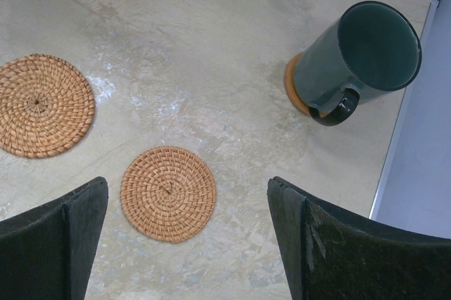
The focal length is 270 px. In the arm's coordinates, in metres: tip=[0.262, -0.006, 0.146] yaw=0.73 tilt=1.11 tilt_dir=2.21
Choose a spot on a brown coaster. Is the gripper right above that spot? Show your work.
Brown coaster: pixel (36, 103)
Where the gripper would land: (167, 195)
Error right in the picture ≈ -0.133 m
Error up in the picture ≈ 0.091 m
Picture right, in the arm's axes = (cos(yaw), sin(yaw)) = (cos(0.73), sin(0.73)) = (0.745, 0.667)
Picture up, in the arm's axes = (-sin(yaw), cos(yaw)) = (-0.667, 0.745)
Move = error right · picture right + error up · picture up = -0.133 · (0.745, 0.667) + 0.091 · (-0.667, 0.745) = (-0.160, -0.021) m
New position = tip + move = (0.262, -0.006) + (-0.160, -0.021) = (0.102, -0.027) m
Distance to move = √((-0.160)² + (-0.021)²) = 0.161 m
Lined up (within 0.02 m)? 0.161 ≥ 0.02, so no
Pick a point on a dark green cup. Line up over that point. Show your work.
Dark green cup: pixel (359, 64)
Where the gripper would land: (167, 195)
Error right in the picture ≈ 0.221 m
Error up in the picture ≈ 0.151 m
Picture right, in the arm's axes = (cos(yaw), sin(yaw)) = (cos(0.73), sin(0.73)) = (0.745, 0.667)
Picture up, in the arm's axes = (-sin(yaw), cos(yaw)) = (-0.667, 0.745)
Move = error right · picture right + error up · picture up = 0.221 · (0.745, 0.667) + 0.151 · (-0.667, 0.745) = (0.064, 0.260) m
New position = tip + move = (0.262, -0.006) + (0.064, 0.260) = (0.326, 0.254) m
Distance to move = √(0.064² + 0.260²) = 0.268 m
Lined up before moving (within 0.02 m)? 0.268 ≥ 0.02, so no
